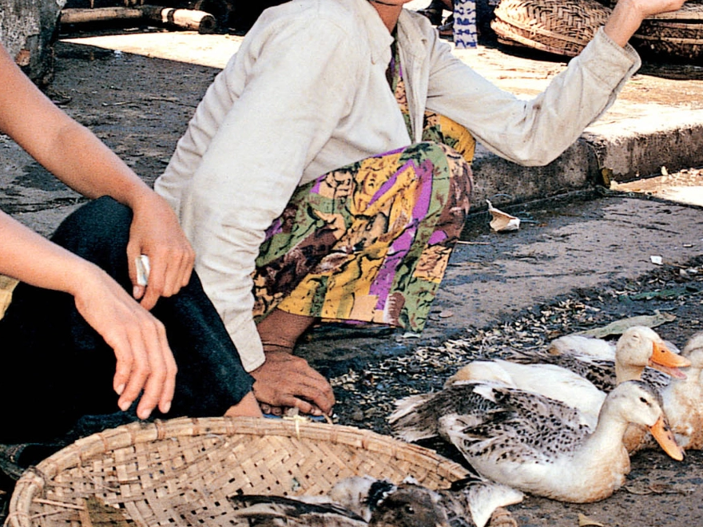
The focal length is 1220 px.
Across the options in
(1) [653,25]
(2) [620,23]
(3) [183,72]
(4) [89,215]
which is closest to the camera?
(4) [89,215]

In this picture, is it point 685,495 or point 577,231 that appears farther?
point 577,231

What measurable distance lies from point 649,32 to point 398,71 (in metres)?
4.99

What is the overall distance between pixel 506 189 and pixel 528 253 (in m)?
0.73

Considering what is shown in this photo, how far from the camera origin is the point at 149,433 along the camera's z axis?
2.38 meters

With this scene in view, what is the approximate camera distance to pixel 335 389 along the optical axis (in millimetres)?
3134

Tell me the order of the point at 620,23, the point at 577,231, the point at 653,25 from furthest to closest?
the point at 653,25 > the point at 577,231 > the point at 620,23

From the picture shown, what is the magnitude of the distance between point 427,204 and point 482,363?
1.36 feet

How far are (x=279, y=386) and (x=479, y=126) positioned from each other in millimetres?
946

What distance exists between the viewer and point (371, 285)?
3.09 meters

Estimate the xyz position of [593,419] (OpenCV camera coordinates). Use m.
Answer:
(0.59, 0.38, 2.96)

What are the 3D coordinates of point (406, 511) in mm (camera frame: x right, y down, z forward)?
(91, 411, 2031)

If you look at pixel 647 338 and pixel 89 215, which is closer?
pixel 89 215

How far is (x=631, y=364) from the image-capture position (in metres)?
3.07

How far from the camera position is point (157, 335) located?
6.80ft

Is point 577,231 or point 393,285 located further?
point 577,231

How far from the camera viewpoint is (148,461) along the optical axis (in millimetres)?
2393

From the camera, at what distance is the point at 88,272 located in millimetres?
2045

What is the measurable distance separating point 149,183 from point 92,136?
1629 mm

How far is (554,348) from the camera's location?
11.0 ft

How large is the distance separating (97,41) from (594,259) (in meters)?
3.83

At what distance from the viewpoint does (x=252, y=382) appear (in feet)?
8.53

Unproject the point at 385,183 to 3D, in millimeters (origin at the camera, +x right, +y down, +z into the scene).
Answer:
(81, -191, 2877)
